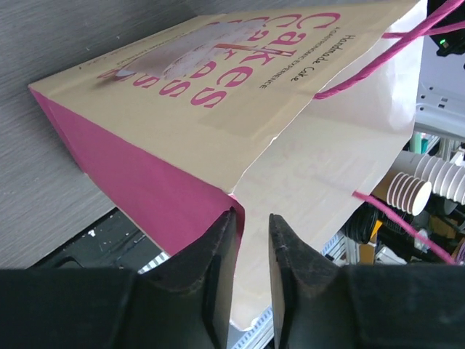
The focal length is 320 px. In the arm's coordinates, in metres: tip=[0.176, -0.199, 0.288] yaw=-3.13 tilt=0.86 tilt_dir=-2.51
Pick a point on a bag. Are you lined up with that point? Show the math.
Bag: at (171, 113)
Going straight down, the gripper lands at: (76, 117)
Offset right in the picture ~ -0.002 m
Offset up in the picture ~ 0.039 m
Picture right, in the arm's axes = (cos(yaw), sin(yaw)) = (cos(-3.13), sin(-3.13)) = (-1.000, -0.012)
Picture up, in the arm's axes = (-sin(yaw), cos(yaw)) = (0.012, -1.000)
Move = offset right * picture right + offset up * picture up = -0.002 * (-1.000, -0.012) + 0.039 * (0.012, -1.000) = (0.002, -0.039) m
Target = tip + move = (0.176, -0.199) + (0.002, -0.039) = (0.178, -0.238) m
Length of the move = sqrt(0.002**2 + (-0.039)**2) = 0.039 m
Lined up (within 0.02 m)? 0.039 >= 0.02, so no
